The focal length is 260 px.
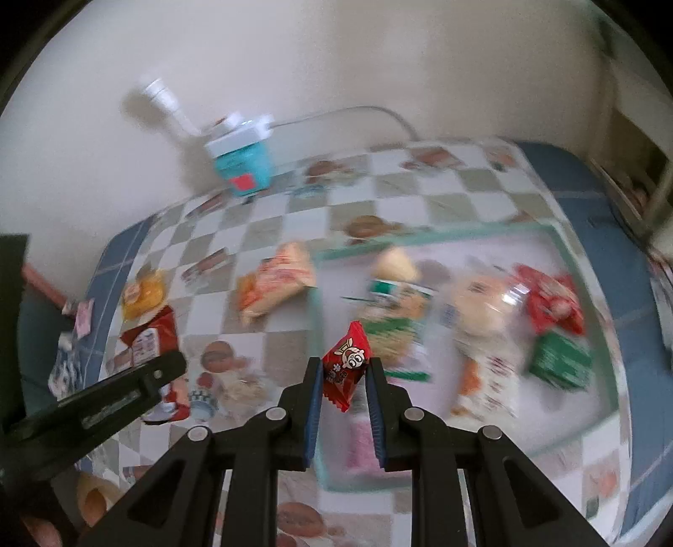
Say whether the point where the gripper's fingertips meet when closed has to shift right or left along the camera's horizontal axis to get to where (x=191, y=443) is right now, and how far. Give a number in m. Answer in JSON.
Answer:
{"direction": "left", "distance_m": 0.045}

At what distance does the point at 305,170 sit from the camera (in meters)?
0.419

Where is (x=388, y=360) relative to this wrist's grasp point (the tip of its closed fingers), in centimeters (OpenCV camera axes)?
(3.4, 1.1, 6.0)

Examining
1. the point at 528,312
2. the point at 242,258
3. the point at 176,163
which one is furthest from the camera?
the point at 176,163

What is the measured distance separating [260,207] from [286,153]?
0.431ft

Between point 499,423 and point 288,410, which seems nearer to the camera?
point 288,410

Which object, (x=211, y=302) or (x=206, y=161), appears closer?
(x=211, y=302)

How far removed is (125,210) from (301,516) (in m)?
0.765

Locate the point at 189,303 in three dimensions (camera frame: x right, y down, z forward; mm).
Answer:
(-219, 9, 329)

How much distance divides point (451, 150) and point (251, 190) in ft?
1.179

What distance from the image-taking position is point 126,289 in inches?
12.51

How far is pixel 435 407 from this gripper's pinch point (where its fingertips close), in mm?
125

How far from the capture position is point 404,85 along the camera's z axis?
312mm

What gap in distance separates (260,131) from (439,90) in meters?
0.307

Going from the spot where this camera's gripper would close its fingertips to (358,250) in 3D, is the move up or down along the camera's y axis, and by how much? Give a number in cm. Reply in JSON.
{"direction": "up", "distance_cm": 8.5}

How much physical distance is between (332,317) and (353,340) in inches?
5.80

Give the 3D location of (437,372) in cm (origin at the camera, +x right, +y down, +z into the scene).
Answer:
(8.7, 6.9, 21.6)

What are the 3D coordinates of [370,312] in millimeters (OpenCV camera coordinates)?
(24, 12, 207)

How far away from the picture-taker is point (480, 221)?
287 mm

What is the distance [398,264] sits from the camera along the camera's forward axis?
243 millimetres

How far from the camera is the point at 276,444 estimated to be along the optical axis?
0.218 feet

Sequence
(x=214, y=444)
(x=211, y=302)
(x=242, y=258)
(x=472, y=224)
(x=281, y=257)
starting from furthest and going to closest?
(x=242, y=258) > (x=211, y=302) > (x=472, y=224) > (x=281, y=257) > (x=214, y=444)

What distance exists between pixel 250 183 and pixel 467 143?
39.3cm

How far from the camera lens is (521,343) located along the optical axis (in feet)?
0.677

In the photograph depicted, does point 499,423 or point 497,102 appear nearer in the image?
point 499,423

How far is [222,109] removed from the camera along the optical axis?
0.326 metres

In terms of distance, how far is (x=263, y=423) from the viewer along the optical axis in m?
0.070
